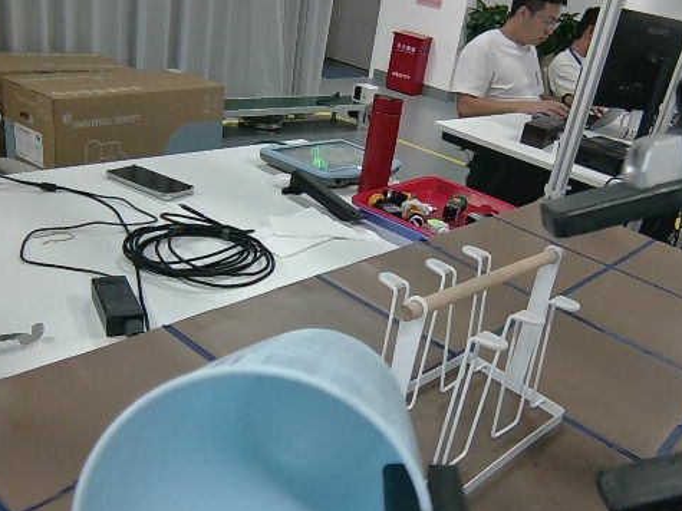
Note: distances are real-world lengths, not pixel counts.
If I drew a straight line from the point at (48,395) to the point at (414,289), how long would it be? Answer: 486 mm.
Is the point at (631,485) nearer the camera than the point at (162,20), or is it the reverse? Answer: The point at (631,485).
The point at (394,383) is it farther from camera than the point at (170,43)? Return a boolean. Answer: False
